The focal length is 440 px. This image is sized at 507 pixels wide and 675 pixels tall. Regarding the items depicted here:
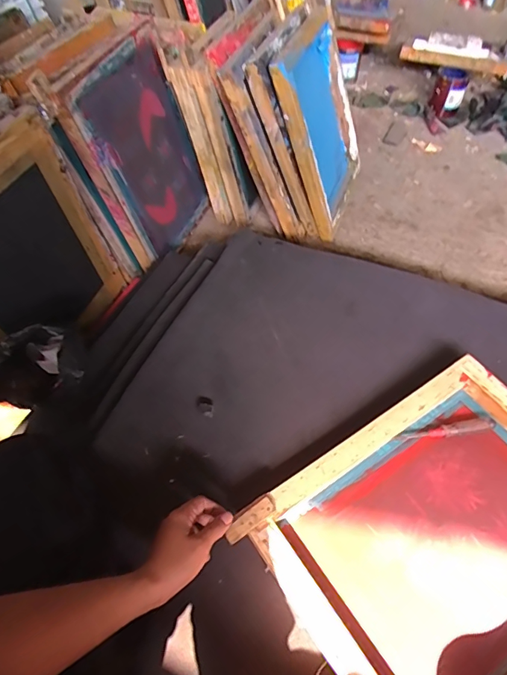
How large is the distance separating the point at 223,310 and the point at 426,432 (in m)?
0.42

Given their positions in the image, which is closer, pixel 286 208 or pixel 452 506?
pixel 452 506

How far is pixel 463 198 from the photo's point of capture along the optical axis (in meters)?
1.28

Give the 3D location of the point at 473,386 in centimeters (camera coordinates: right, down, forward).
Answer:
(36.5, 8.1, 72.5)

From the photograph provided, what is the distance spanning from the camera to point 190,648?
55.1 centimetres

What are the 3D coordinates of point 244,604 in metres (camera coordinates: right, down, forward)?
(-0.012, 0.359, 0.585)

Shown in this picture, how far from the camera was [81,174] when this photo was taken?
2.788ft

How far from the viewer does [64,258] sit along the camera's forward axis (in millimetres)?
882

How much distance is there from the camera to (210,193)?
1.14m

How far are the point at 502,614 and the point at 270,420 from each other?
0.41 metres

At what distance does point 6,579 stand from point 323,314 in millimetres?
660

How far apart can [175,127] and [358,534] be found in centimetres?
95.3

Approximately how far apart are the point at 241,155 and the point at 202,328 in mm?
492

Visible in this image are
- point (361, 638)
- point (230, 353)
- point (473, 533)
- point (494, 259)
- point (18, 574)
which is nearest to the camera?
point (18, 574)

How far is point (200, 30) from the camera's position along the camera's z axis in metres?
1.00

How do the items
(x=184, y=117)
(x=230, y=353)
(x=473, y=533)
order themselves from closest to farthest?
(x=473, y=533), (x=230, y=353), (x=184, y=117)

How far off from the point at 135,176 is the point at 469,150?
3.554 ft

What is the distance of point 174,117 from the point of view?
3.410ft

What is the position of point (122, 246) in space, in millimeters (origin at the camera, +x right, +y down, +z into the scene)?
(-295, -206, 985)

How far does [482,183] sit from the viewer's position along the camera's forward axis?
1.32 m

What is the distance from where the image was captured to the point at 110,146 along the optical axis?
34.88 inches

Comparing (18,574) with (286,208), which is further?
(286,208)

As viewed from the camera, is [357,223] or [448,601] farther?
[357,223]
